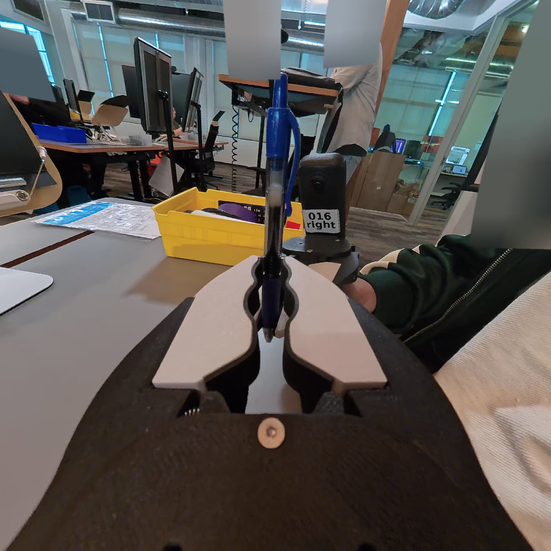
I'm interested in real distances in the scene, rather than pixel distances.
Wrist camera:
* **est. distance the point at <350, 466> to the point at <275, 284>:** 4 in
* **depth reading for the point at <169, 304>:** 14 in
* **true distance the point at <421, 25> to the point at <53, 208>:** 189 in
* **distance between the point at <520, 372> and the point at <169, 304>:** 17 in
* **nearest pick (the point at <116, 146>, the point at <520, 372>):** the point at <520, 372>
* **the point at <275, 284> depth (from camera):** 5 in
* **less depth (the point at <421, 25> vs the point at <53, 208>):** the point at <53, 208>
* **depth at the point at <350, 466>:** 2 in
